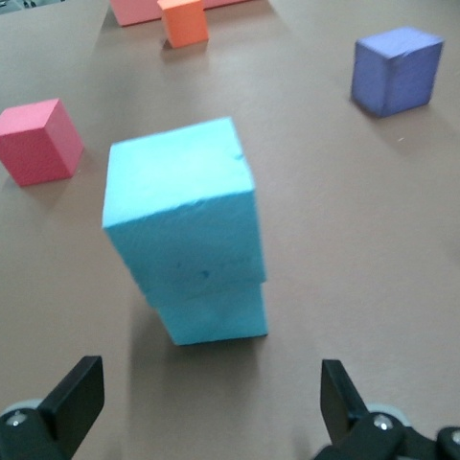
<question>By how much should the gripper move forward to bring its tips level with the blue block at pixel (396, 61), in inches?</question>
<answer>Around 8.0 in.</answer>
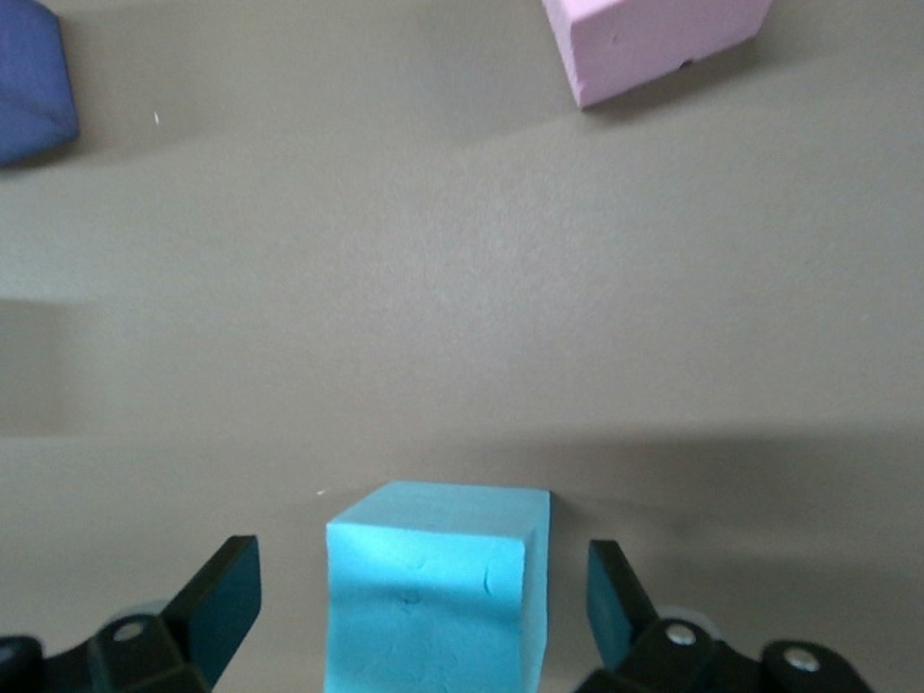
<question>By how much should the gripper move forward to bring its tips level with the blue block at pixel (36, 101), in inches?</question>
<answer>Around 4.0 in.</answer>
